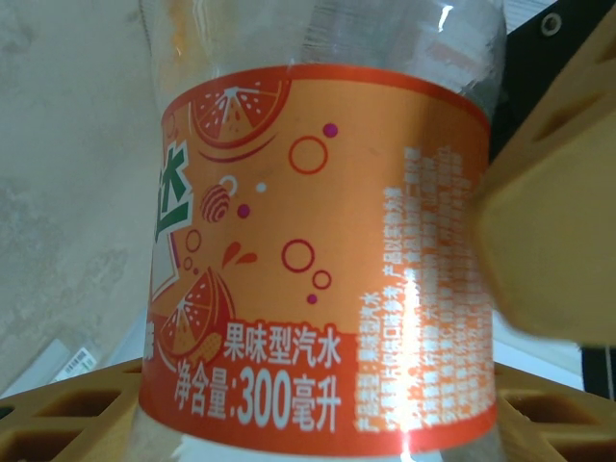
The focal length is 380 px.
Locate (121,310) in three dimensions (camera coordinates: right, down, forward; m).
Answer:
(-0.295, 0.131, 0.604)

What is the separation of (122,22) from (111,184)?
0.186 m

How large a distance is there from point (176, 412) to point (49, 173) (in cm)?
41.6

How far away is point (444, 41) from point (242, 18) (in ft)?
0.108

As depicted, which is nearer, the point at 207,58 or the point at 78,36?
the point at 207,58

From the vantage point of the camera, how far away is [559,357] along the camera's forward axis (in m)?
0.749

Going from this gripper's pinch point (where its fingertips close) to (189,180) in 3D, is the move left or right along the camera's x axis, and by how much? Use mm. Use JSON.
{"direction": "left", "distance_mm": 19}

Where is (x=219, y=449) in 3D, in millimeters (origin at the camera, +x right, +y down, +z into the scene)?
(-12, 30, 50)

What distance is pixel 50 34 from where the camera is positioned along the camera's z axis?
0.331 m

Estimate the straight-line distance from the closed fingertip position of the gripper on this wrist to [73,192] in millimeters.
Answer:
425

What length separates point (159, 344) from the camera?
0.061m

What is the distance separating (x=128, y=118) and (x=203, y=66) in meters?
0.457

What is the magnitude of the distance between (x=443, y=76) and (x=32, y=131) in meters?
0.403

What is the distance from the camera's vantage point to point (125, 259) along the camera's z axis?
1.840ft

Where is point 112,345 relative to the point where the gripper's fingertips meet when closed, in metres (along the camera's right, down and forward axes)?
(-0.317, 0.156, 0.521)

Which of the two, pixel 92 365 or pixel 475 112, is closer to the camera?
pixel 475 112

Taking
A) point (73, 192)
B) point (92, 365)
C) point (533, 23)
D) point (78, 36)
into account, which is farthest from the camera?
point (92, 365)

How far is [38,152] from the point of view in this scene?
36.2cm

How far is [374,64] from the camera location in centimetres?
5.9

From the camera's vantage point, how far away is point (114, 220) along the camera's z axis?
0.504m

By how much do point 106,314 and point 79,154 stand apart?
0.270 meters

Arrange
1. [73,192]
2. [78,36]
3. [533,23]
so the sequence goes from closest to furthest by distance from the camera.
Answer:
1. [533,23]
2. [78,36]
3. [73,192]

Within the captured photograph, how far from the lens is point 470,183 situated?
0.061 metres

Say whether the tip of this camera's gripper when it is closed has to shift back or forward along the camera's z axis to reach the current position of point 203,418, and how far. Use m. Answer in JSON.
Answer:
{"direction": "back", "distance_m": 0.041}

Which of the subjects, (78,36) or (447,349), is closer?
(447,349)

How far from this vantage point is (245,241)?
0.054m

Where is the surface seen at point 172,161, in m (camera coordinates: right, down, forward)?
(-0.023, -0.012, 0.065)
